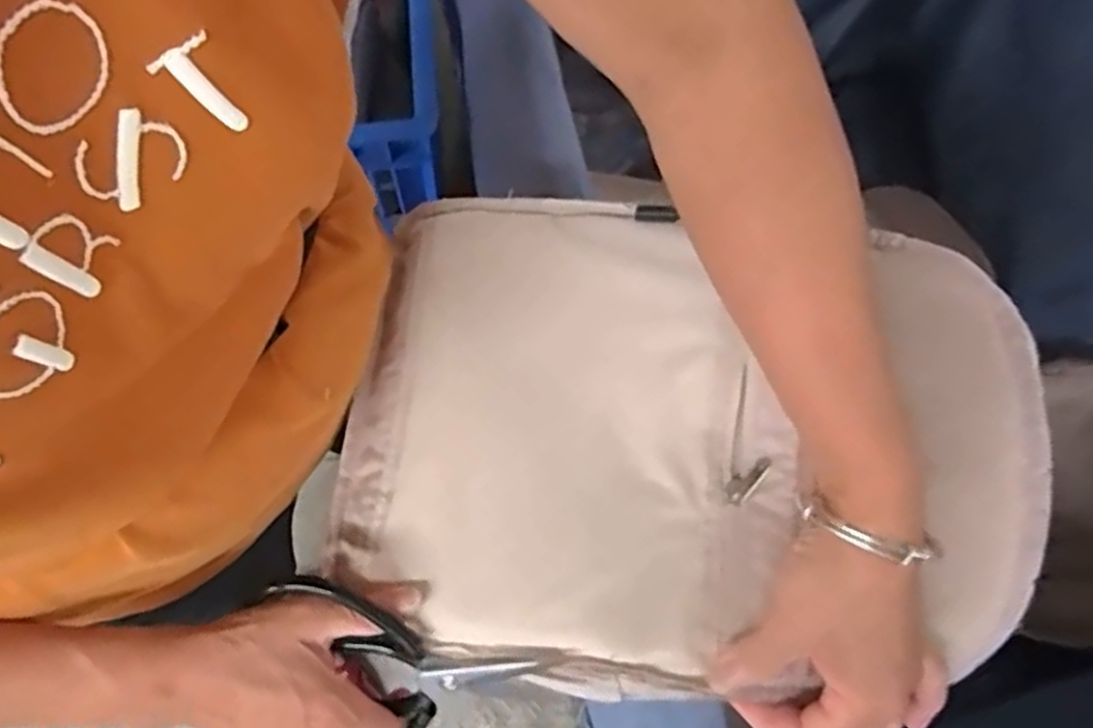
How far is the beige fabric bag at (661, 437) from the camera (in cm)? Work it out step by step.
Edge pixels: (341, 451), (1051, 447)
Physical size ≈ 40.5 cm
Apparent size = √((1051 − 341)² + (451 − 447)²) = 710 px
Focal length ≈ 780 px
Depth = focal length × physical size ÷ apparent size = 780 × 40.5 ÷ 710 = 44.5 cm
